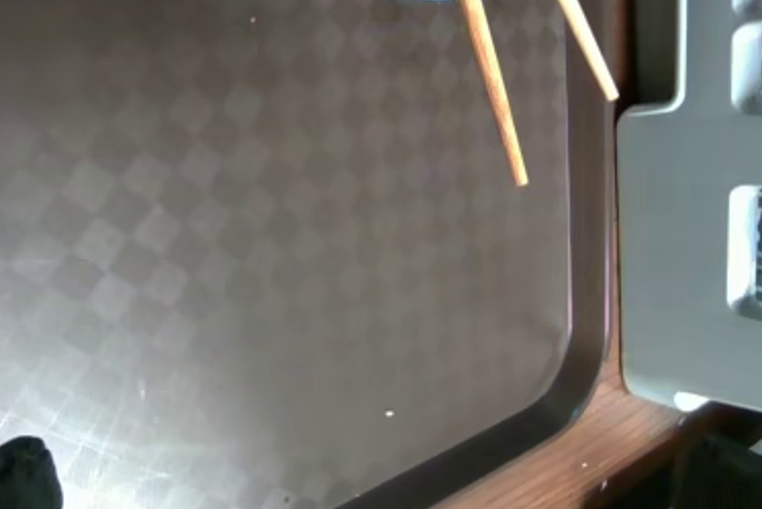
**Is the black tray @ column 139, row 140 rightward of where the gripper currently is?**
no

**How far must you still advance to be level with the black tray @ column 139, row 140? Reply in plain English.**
The fingertips would draw even with the black tray @ column 139, row 140 after a forward move of 124 mm.

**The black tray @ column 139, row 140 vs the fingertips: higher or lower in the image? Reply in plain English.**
In the image, the black tray @ column 139, row 140 appears higher than the fingertips.

